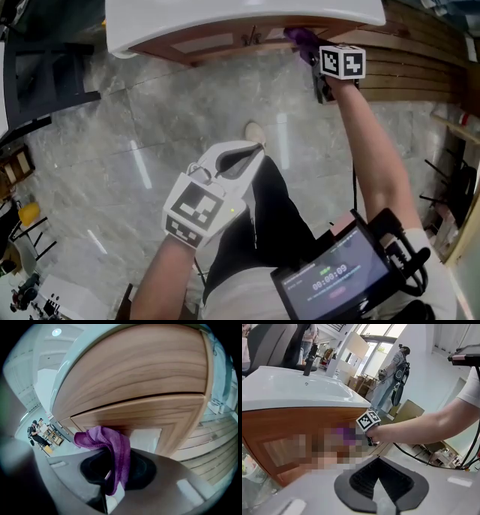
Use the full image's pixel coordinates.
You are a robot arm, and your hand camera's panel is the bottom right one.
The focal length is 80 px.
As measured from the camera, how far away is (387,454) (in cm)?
134.0

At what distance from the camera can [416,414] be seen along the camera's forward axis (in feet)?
6.57

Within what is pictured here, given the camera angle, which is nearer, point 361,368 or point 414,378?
point 414,378

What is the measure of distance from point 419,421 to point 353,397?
0.39 meters

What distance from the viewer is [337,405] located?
0.34 meters

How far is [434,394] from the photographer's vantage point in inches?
62.93

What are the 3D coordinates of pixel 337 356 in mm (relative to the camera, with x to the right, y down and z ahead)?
(-964, -2306, 2442)

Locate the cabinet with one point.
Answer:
(269,427)

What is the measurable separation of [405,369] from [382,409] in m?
1.50

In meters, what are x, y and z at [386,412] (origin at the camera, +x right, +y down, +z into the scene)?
(0.843, -0.228, 2.501)

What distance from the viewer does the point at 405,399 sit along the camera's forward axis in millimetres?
2150

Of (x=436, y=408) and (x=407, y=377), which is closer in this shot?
(x=407, y=377)

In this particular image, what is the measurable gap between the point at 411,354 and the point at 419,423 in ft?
9.82

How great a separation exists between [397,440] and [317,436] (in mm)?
365

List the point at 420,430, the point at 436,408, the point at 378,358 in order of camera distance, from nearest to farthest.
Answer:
the point at 420,430, the point at 436,408, the point at 378,358

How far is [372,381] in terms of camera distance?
2.48 meters

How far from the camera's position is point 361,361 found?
3045 millimetres

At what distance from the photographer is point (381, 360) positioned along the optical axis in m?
2.82
